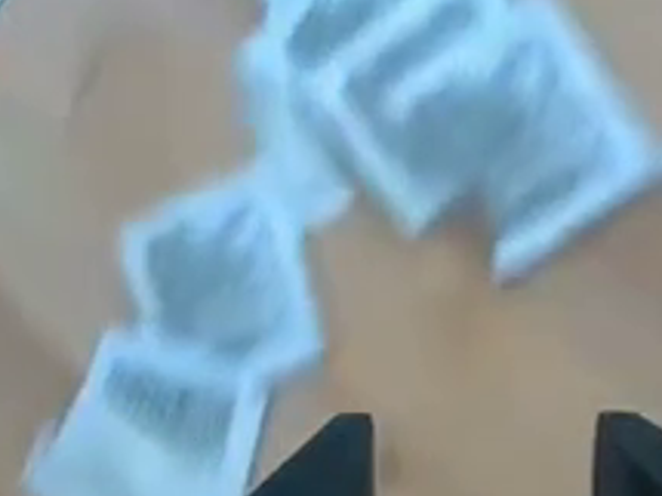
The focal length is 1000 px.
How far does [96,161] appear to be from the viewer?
0.989 ft

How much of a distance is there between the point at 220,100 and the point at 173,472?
10.3cm

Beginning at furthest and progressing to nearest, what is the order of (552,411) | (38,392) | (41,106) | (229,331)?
1. (41,106)
2. (38,392)
3. (229,331)
4. (552,411)

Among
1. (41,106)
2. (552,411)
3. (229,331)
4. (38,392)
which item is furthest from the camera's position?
(41,106)

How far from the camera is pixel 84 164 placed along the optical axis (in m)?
0.304

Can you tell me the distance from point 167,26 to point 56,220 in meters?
0.065

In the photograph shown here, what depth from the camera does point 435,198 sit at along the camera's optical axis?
9.62 inches

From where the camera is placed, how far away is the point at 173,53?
0.980 ft

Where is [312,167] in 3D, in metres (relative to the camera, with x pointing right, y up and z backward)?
(-0.004, 0.021, -0.264)

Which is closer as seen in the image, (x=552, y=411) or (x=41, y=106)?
(x=552, y=411)

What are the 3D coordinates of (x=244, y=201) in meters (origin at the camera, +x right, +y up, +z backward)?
(-0.022, 0.012, -0.269)

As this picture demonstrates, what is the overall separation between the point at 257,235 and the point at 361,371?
0.047 metres

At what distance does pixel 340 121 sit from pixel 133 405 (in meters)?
0.091

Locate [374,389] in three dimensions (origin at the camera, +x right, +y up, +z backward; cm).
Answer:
(1.1, -3.4, -24.2)

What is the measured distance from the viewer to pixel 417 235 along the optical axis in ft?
0.811

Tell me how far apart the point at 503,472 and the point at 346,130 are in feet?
0.306

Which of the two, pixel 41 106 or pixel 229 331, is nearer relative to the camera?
pixel 229 331

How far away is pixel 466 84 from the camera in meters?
0.243

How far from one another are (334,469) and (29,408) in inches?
8.62

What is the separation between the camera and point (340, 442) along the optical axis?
96 millimetres

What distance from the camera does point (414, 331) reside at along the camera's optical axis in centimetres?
24.1

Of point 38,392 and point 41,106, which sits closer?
point 38,392

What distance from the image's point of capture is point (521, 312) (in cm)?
23.0
